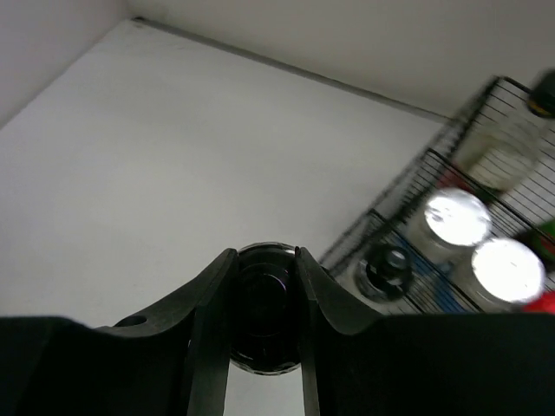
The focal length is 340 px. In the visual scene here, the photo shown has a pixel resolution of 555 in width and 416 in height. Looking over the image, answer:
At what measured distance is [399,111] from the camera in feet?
1.970

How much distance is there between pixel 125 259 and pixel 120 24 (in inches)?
23.25

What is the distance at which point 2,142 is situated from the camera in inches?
25.80

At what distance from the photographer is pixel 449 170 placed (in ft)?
1.090

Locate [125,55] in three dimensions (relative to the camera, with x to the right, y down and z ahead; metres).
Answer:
(-0.335, -0.338, 0.738)

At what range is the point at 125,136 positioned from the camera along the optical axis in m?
0.632

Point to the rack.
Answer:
[408,185]

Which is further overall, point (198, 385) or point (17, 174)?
point (17, 174)

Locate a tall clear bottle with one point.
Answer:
(499,147)

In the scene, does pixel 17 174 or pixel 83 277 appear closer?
pixel 83 277

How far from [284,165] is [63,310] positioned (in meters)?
0.398

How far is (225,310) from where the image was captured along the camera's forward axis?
106 mm

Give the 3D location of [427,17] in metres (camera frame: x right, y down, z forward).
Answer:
(0.210, -0.274, 0.482)

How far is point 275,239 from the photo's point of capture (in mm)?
514

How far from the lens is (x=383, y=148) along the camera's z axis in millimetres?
569

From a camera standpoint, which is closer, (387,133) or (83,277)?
(83,277)

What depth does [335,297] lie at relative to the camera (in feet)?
0.295

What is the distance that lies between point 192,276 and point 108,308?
0.419ft

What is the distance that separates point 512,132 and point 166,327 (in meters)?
0.311
